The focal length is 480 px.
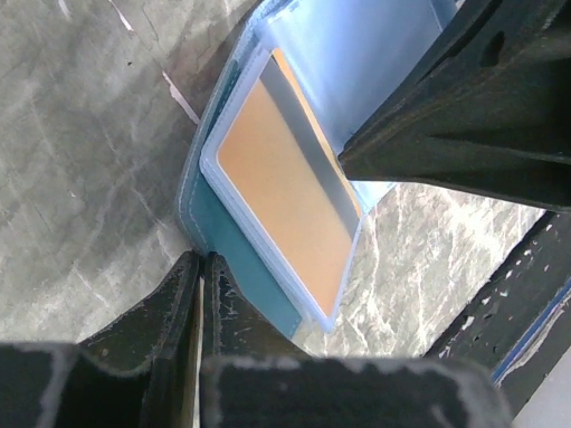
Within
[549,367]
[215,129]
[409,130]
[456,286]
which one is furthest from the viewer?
[549,367]

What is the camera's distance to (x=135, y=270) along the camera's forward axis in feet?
0.559

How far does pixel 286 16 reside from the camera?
16.7cm

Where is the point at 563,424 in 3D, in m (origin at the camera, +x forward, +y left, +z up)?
(0.423, -0.224, -0.171)

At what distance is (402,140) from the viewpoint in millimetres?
167

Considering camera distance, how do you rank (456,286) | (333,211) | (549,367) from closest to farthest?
(333,211) < (456,286) < (549,367)

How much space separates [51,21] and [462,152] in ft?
0.444

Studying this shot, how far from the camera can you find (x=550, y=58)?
0.402 feet

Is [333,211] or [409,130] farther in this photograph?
[333,211]

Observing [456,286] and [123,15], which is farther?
[456,286]

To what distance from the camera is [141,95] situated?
15.4 centimetres

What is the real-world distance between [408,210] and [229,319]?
171 mm

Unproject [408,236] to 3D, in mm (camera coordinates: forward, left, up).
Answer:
(252, -61, -11)

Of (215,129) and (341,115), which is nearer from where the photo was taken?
(215,129)

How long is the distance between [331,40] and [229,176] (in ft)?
0.242

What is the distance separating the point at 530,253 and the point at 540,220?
2.2 cm

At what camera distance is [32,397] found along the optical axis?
1.17 inches

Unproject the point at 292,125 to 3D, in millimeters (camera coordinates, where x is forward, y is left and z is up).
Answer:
(168, -2, 30)

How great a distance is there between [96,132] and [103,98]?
0.036ft

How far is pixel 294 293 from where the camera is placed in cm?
16.7

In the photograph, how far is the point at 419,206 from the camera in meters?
0.250

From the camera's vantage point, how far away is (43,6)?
0.130m

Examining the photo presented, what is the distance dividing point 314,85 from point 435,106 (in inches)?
1.98
